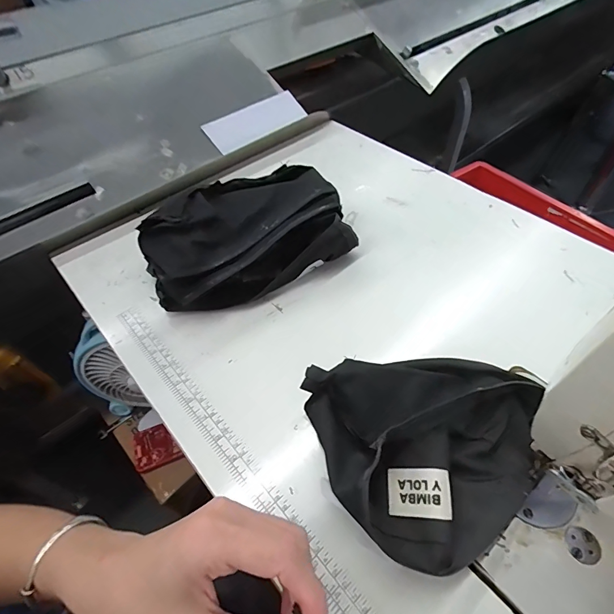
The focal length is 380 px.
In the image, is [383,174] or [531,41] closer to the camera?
[383,174]

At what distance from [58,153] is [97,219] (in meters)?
0.351

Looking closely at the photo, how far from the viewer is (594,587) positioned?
275 mm

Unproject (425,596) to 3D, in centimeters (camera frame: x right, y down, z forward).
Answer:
(8.5, 20.7, 27.3)

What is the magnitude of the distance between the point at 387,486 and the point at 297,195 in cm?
32.7

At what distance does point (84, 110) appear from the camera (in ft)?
2.466

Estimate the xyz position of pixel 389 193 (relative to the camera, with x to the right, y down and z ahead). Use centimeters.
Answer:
(12.6, -17.4, 58.5)

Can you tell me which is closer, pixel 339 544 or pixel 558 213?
pixel 339 544

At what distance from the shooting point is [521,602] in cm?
26.9

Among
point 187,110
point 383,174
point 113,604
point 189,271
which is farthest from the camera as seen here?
point 187,110

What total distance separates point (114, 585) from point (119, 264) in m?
0.397

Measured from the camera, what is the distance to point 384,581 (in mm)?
279

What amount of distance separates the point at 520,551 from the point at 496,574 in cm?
2.6

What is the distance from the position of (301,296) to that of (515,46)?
2.018 m

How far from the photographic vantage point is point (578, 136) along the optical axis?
1.757 m

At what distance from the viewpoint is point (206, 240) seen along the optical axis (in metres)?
0.440

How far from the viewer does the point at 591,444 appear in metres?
0.196

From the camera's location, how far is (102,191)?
650mm

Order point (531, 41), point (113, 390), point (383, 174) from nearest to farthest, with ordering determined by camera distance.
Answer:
point (383, 174) < point (113, 390) < point (531, 41)

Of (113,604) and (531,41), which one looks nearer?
(113,604)

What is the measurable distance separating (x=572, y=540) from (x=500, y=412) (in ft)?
0.332

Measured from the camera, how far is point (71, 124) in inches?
29.43

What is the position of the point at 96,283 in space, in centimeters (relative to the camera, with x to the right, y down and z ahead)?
(-27.0, -3.0, 48.9)
